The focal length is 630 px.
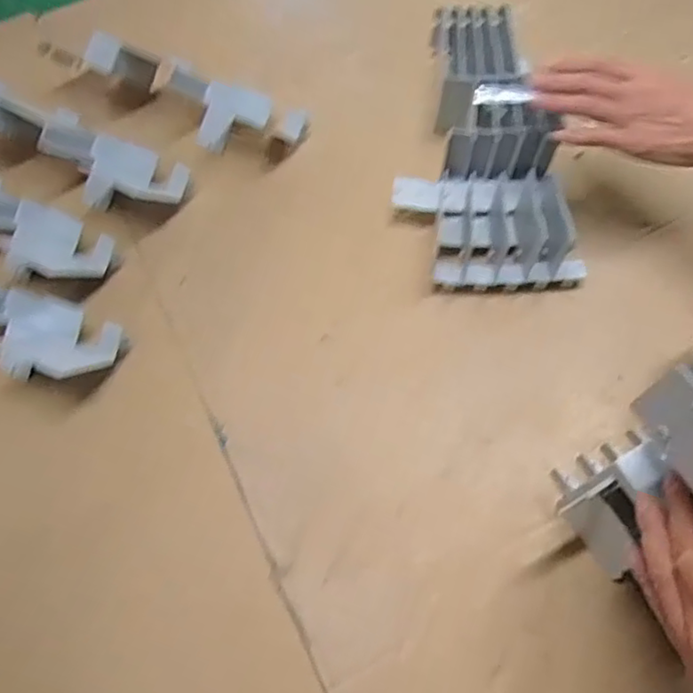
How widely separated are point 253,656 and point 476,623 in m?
0.19

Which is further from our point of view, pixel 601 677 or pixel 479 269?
pixel 479 269

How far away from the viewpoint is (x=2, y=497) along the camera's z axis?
614 mm

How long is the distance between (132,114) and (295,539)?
0.54 meters

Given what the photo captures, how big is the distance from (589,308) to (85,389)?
1.677ft

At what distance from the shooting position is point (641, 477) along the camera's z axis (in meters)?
0.42

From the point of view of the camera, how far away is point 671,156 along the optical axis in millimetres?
525

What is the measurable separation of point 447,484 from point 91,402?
35.6 cm

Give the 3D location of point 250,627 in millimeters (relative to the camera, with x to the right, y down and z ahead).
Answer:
(-81, 242, 569)

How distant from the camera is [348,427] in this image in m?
0.60

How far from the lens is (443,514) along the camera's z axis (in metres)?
0.57

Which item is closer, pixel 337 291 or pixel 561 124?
pixel 561 124

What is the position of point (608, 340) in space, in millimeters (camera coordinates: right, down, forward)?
(260, -6, 607)

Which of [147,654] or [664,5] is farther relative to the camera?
[664,5]

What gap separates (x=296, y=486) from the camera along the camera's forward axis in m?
0.58

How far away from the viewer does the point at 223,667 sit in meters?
0.56

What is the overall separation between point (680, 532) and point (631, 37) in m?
0.67

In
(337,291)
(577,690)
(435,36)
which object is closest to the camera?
(577,690)

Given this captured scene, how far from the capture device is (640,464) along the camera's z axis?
42.0cm

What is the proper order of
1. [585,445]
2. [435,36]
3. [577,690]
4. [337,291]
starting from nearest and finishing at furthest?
[577,690] → [585,445] → [337,291] → [435,36]

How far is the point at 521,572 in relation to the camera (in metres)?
0.54

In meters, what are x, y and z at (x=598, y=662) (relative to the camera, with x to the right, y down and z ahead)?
(0.199, 0.248, 0.502)

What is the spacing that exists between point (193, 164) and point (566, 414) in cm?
50.6
